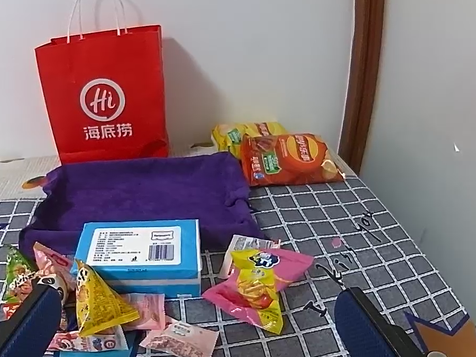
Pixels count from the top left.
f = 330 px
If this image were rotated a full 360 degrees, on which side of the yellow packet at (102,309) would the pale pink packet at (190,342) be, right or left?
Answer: Right
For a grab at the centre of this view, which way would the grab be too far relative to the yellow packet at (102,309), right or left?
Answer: Right
